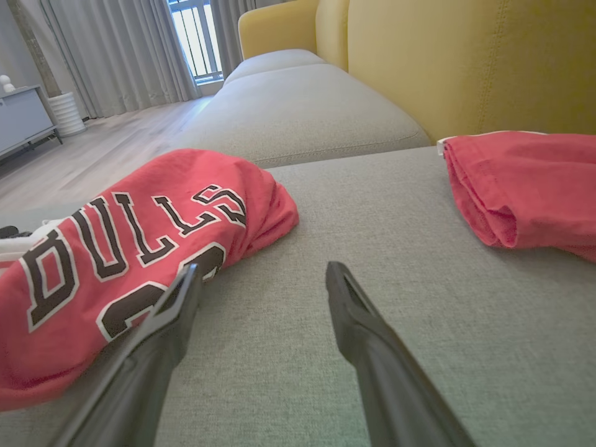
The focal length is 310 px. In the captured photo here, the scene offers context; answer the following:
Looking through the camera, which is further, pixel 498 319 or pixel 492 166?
pixel 492 166

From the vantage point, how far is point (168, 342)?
2.88 inches

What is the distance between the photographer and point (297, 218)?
0.851ft

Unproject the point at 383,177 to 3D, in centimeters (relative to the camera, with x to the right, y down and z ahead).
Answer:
(8.7, -4.6, 33.4)

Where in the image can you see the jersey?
[66, 272]

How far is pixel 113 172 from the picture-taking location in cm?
166.3

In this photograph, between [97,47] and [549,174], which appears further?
[97,47]

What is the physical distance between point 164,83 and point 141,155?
1.95 m

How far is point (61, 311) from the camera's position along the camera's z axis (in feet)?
0.43

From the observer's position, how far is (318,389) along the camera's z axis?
146 millimetres

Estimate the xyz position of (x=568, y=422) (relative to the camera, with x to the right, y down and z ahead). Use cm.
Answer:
(11.6, 8.5, 13.1)

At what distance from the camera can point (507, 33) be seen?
1.518 feet

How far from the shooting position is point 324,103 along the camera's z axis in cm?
72.1

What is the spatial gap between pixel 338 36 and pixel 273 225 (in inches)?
62.07

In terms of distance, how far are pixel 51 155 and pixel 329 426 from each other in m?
2.96

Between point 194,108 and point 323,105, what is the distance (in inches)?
104.36

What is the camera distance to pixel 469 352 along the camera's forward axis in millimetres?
159
